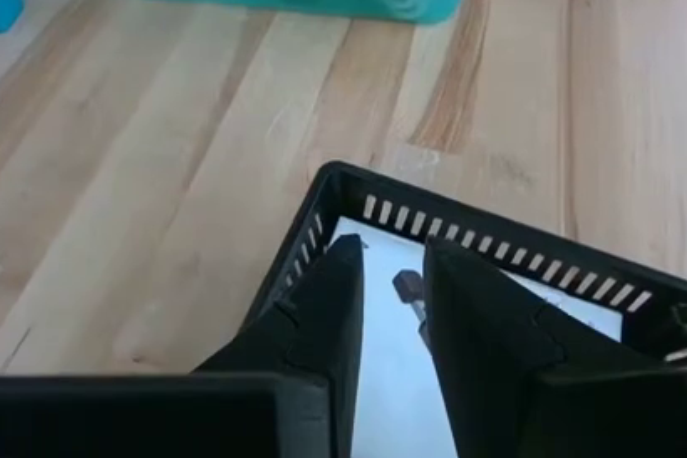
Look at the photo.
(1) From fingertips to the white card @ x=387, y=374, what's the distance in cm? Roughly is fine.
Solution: 10 cm.
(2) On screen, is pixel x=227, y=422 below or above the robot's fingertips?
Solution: Below.
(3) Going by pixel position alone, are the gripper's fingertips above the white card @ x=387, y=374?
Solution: Yes.
